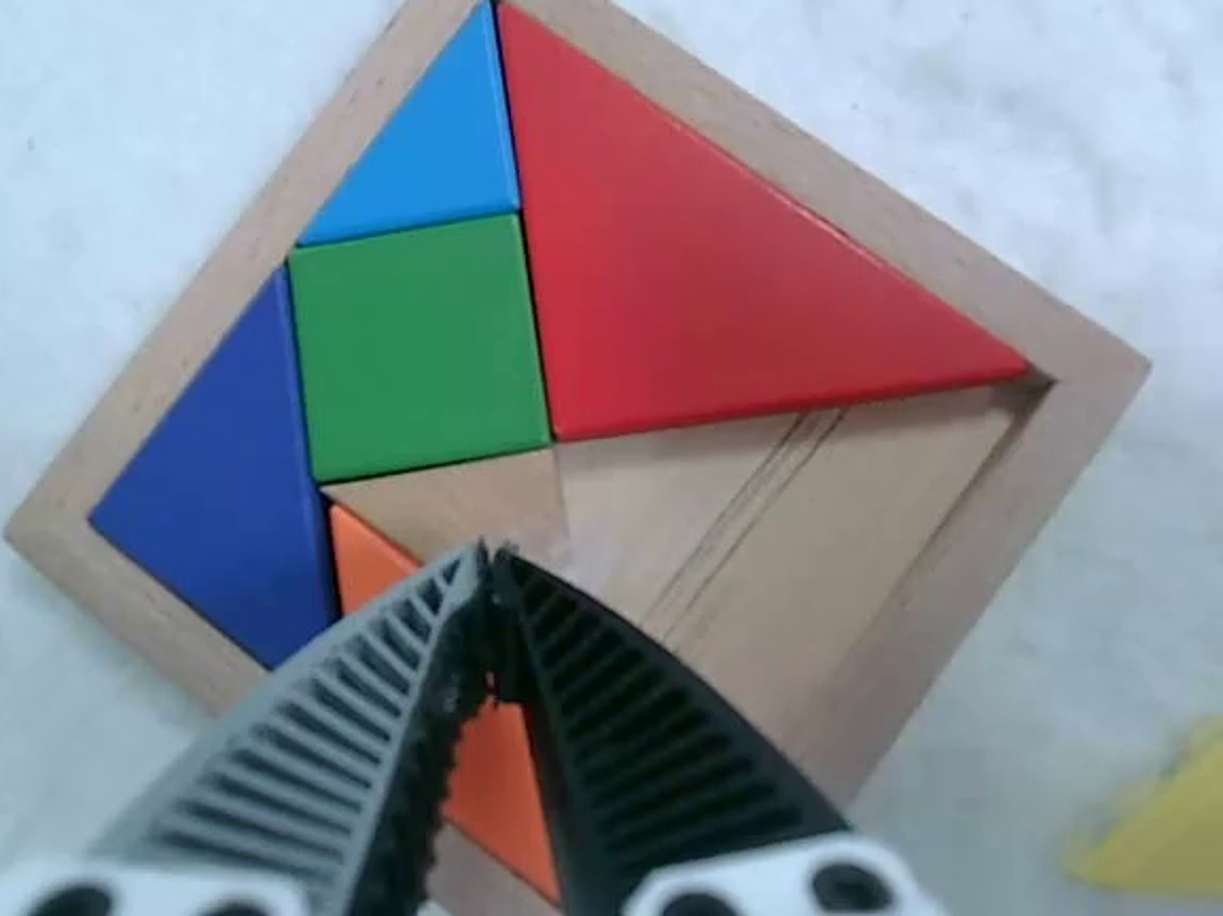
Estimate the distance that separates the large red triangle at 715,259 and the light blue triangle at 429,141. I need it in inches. My estimate is 1.8 inches.
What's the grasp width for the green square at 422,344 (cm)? Probably around 3.5 centimeters.
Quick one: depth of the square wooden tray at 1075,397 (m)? Somewhere near 0.137 meters.
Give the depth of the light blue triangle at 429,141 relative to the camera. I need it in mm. Close to 144 millimeters.
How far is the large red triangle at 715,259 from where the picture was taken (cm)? Close to 14.0 centimeters.
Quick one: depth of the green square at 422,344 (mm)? I'd say 141 millimeters.
